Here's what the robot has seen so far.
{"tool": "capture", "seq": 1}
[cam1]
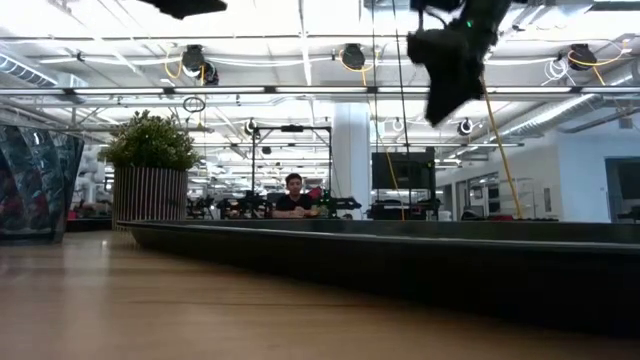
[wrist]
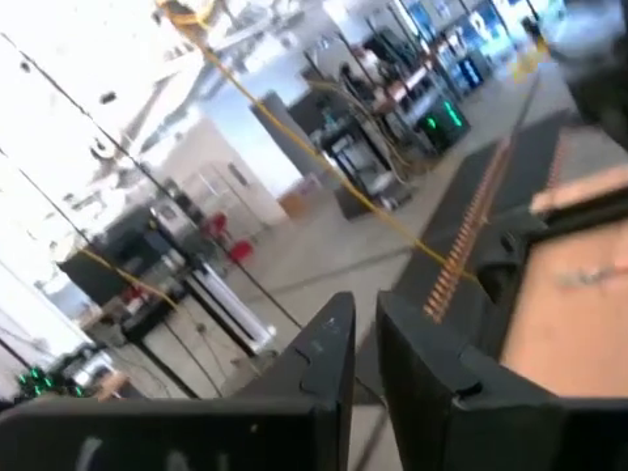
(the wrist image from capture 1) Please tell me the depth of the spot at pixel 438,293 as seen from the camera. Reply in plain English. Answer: Roughly 2.56 m from the viewpoint.
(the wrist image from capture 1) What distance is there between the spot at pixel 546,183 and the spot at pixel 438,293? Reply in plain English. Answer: Close to 1.04 m.
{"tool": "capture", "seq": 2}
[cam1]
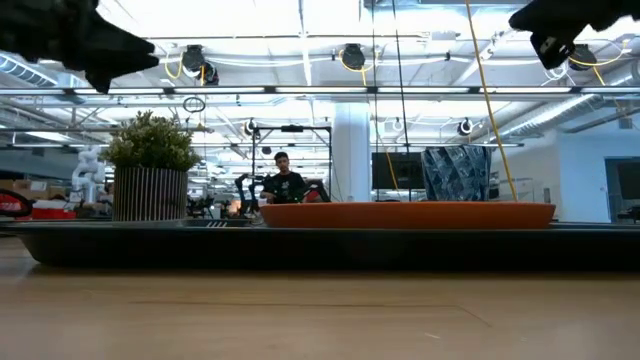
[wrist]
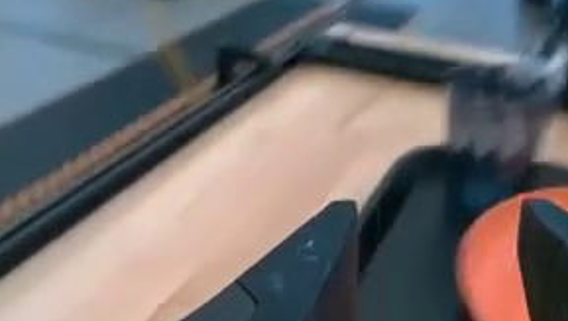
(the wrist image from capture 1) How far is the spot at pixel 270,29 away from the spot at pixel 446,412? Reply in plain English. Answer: That's roughly 5.66 m.
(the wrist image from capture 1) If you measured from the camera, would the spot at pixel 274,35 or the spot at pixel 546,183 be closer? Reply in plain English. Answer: It's the spot at pixel 546,183.
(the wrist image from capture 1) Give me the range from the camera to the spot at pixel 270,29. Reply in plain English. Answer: Depth: 5.11 m.
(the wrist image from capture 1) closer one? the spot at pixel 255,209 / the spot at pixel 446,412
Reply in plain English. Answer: The nearer one is the spot at pixel 446,412.
